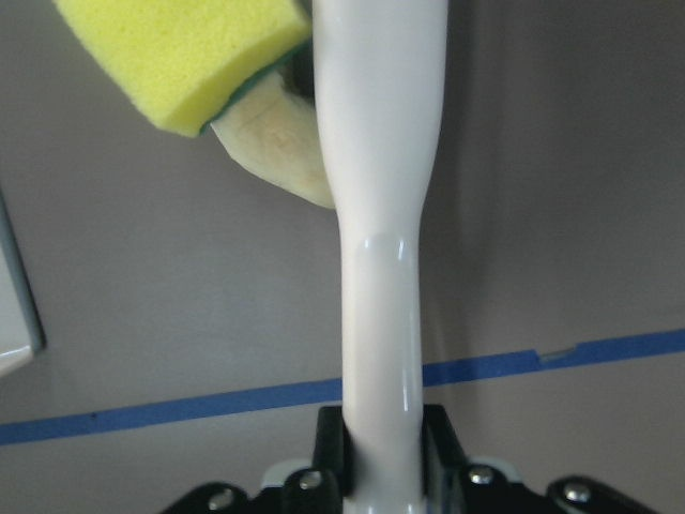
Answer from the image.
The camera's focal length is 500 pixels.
(1) At what distance from the camera does the surface at column 123, row 345 appear?
A) 15.3 cm
B) 21.6 cm
C) 10.9 cm
Solution: B
(2) How far is the surface at column 219, row 26 from the surface at column 123, row 345?
A) 14.4 cm
B) 8.4 cm
C) 4.9 cm
Solution: A
(3) Work out how far the surface at column 5, row 186 is from the camera's viewpoint.
A) 9.8 cm
B) 20.6 cm
Solution: B
(4) Tell me the distance between the camera and the surface at column 200, row 293.
A) 21.0 cm
B) 9.2 cm
C) 13.9 cm
Solution: A
(5) The surface at column 219, row 26 closer than 6.9 cm to the lens?
A) Yes
B) No
Solution: B
(6) How far is the surface at column 200, row 293 located from the surface at column 427, row 154?
A) 11.6 cm
B) 5.8 cm
C) 45.9 cm
D) 23.0 cm
Solution: A
